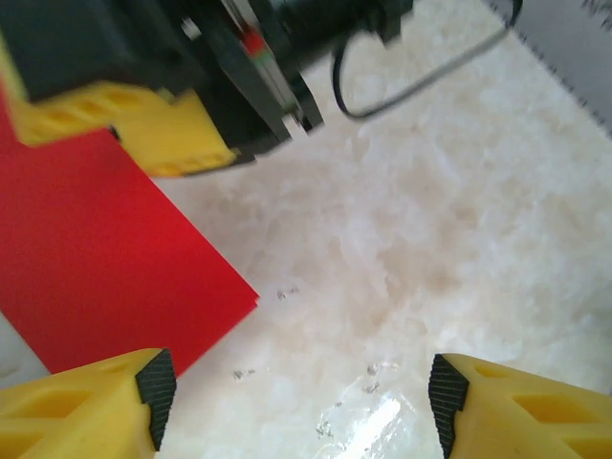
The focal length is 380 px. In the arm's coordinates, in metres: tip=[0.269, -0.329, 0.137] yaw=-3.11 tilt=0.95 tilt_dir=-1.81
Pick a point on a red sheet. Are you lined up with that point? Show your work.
Red sheet: at (109, 274)
Where the gripper would land if lowered straight down: (220, 391)
Error right in the picture: about -0.065 m
Error up in the picture: about 0.056 m
Picture right, in the arm's axes = (cos(yaw), sin(yaw)) = (cos(-3.11), sin(-3.11)) = (-1.000, -0.032)
Picture up, in the arm's axes = (-sin(yaw), cos(yaw)) = (0.032, -1.000)
Move = error right * picture right + error up * picture up = -0.065 * (-1.000, -0.032) + 0.056 * (0.032, -1.000) = (0.067, -0.054) m
Goal = tip + move = (0.269, -0.329) + (0.067, -0.054) = (0.336, -0.383) m
Distance to move = sqrt(0.067^2 + (-0.054)^2) = 0.086 m
Lined up (within 0.02 m)? 0.086 >= 0.02, so no
